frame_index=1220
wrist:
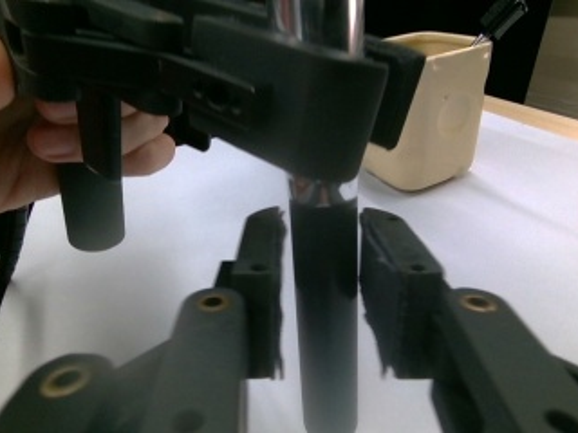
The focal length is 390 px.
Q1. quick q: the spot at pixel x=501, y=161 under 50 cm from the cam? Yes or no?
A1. yes

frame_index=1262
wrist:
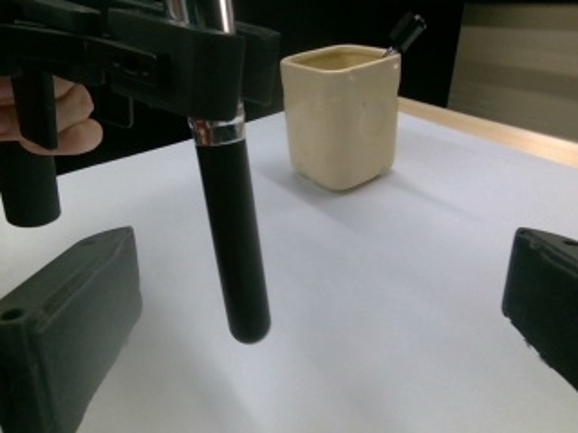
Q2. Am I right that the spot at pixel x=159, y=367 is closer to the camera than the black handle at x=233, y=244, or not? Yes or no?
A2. no

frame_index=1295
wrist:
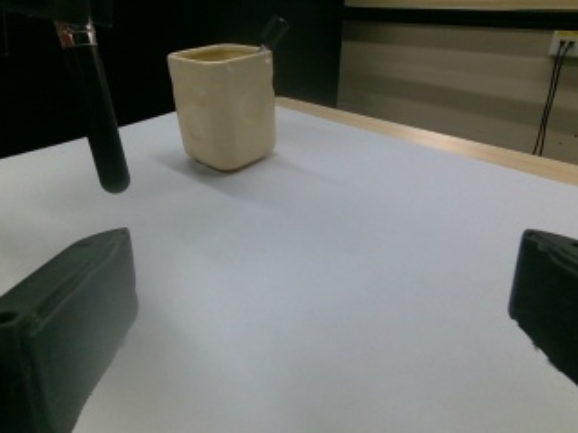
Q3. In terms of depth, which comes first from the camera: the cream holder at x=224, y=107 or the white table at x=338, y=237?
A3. white table

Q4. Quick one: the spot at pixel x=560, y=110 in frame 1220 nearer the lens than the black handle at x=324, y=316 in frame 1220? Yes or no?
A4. no

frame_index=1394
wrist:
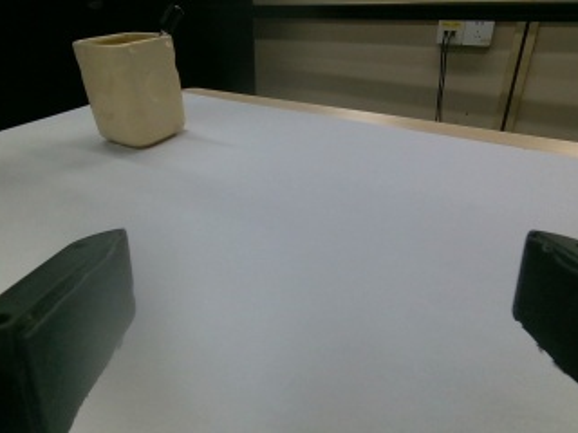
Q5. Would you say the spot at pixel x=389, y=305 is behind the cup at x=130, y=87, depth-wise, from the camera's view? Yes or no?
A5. no

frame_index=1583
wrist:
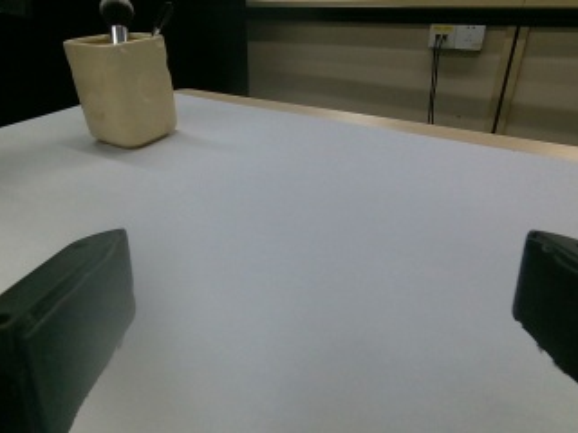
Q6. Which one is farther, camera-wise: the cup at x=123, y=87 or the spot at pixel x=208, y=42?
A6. spot at pixel x=208, y=42

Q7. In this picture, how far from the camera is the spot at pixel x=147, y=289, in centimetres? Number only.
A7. 23.5

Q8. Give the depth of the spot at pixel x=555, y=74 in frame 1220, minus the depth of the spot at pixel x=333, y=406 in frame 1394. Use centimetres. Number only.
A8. 121.9

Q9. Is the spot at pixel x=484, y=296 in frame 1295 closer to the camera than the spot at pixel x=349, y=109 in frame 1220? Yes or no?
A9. no

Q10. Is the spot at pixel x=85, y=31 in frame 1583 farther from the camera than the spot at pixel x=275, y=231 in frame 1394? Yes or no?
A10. yes

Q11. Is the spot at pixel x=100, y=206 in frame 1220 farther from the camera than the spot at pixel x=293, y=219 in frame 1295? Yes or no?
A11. no

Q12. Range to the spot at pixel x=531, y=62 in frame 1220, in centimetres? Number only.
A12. 115.4

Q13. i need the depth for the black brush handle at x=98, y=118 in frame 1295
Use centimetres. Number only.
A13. 20.4

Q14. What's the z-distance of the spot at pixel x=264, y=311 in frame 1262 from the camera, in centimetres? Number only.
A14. 14.6

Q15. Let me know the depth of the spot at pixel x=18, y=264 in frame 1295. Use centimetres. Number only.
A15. 28.3

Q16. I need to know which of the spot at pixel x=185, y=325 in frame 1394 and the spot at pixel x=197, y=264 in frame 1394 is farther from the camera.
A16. spot at pixel x=197, y=264 in frame 1394

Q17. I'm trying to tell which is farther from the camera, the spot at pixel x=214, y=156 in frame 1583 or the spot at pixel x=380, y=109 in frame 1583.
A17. spot at pixel x=380, y=109 in frame 1583

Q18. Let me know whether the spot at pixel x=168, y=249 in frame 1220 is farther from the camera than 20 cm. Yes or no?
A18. yes

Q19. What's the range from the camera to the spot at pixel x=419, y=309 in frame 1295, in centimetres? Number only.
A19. 23.0

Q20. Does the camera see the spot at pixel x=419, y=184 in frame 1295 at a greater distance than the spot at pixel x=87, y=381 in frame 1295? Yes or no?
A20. yes

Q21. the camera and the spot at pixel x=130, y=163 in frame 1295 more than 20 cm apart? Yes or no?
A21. yes

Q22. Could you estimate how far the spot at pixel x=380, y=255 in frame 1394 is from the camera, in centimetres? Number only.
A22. 25.4

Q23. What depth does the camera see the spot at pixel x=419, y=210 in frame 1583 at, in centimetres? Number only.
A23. 29.9

